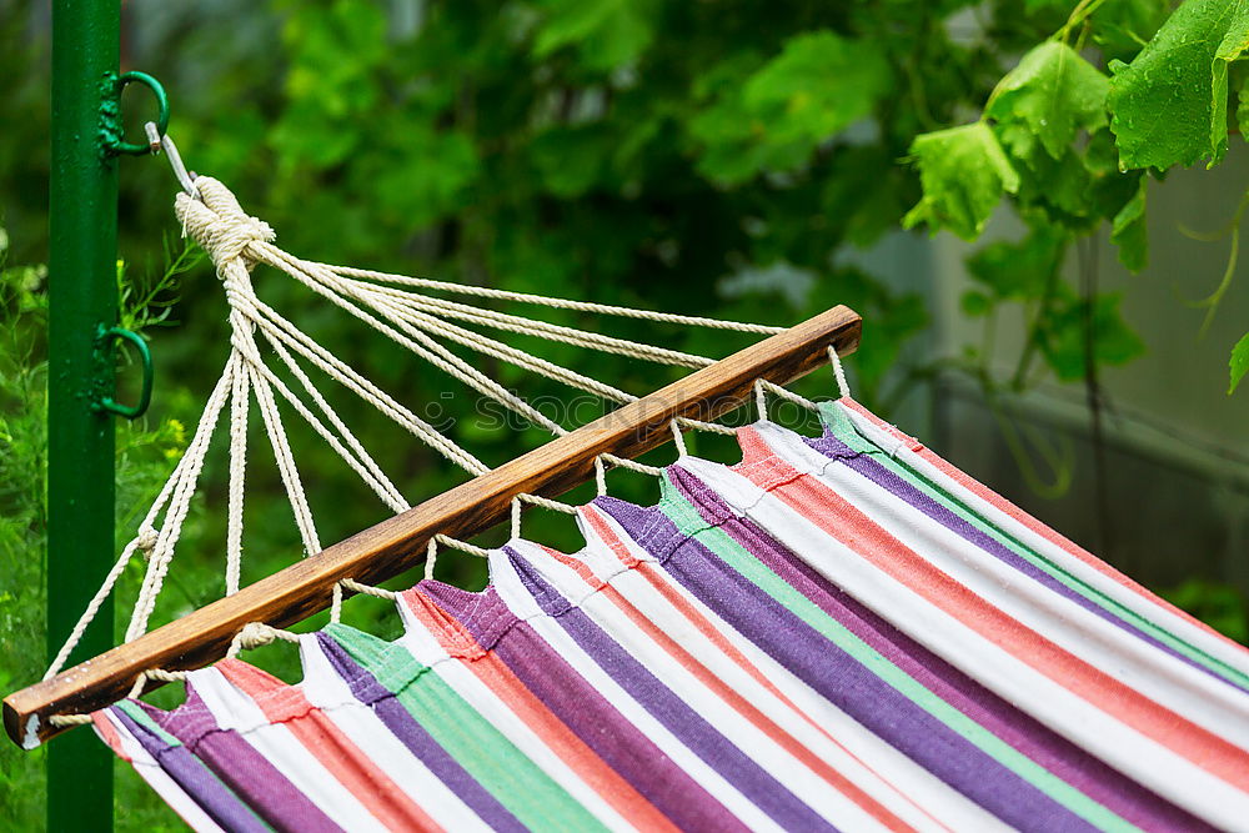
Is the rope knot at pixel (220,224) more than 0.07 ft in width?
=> yes
